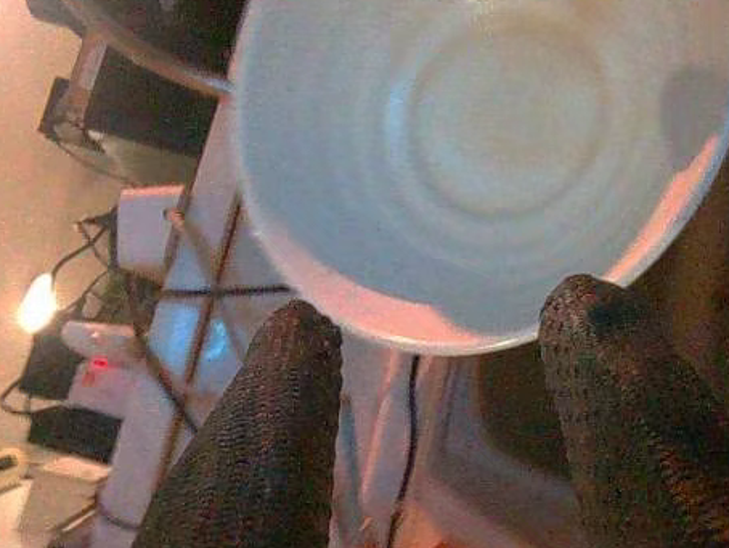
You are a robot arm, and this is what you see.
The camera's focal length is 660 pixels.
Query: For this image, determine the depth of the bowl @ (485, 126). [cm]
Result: 23.2 centimetres from the camera.
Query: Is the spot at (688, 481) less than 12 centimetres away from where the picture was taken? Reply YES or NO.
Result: YES.
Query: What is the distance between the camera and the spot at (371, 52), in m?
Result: Estimated at 0.245 metres.
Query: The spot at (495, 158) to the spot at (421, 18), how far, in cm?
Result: About 5.9 centimetres apart.
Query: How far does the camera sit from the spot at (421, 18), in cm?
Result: Depth: 23.7 centimetres.
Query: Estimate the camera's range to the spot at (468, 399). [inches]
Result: Somewhere near 17.0 inches.
